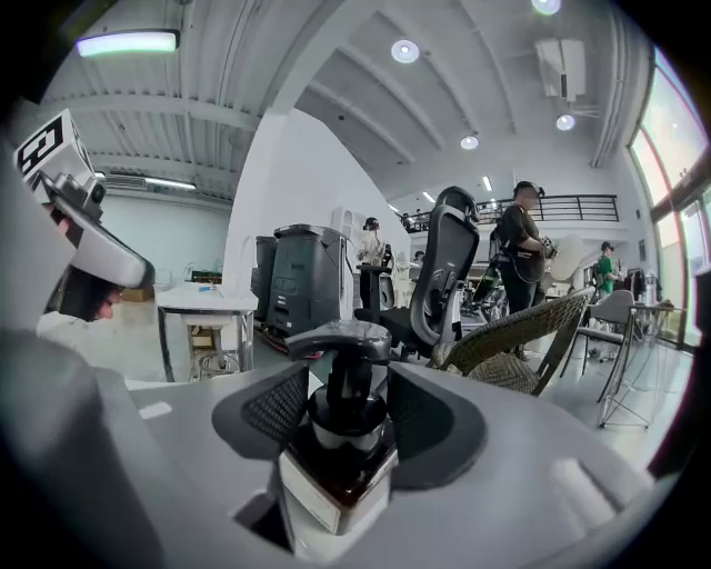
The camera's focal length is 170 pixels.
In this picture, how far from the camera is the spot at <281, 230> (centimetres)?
roughly 127.4 centimetres

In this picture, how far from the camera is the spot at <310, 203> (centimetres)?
roughly 243.2 centimetres

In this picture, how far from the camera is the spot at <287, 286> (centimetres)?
roughly 125.4 centimetres

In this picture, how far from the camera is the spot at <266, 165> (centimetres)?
roughly 127.1 centimetres

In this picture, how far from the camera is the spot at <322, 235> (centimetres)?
roughly 123.8 centimetres

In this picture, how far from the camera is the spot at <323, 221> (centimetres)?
roughly 263.4 centimetres

